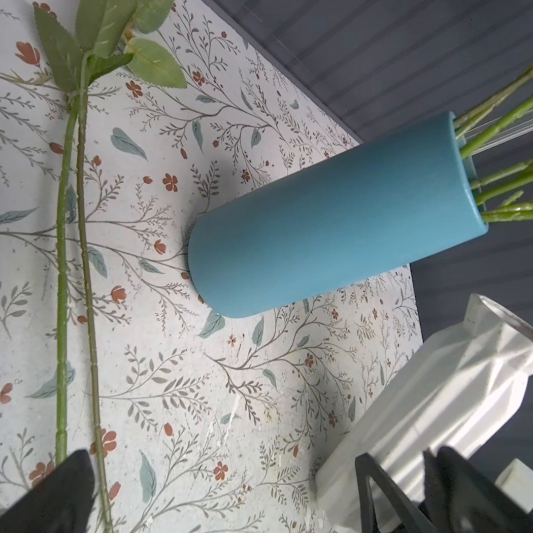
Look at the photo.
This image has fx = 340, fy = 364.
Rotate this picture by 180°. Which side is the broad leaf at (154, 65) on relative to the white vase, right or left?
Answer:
right
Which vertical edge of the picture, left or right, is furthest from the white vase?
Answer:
left
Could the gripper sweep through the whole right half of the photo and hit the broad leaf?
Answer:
no
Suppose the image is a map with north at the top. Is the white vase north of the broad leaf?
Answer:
no
